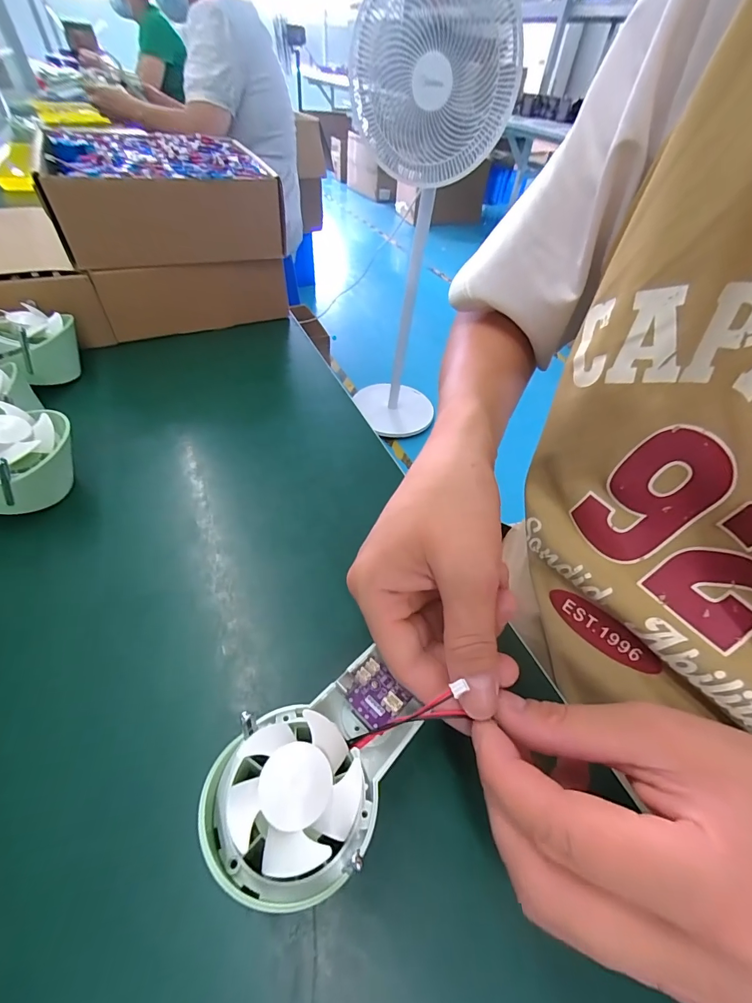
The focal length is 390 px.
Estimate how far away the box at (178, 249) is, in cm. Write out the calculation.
Edge pixels: (41, 194), (281, 194)
Actual span ≈ 27.1 cm
Span in pixels = 281 - 41 = 240 px
Depth = focal length × actual span / span in pixels = 390 × 27.1 / 240 = 44.0 cm
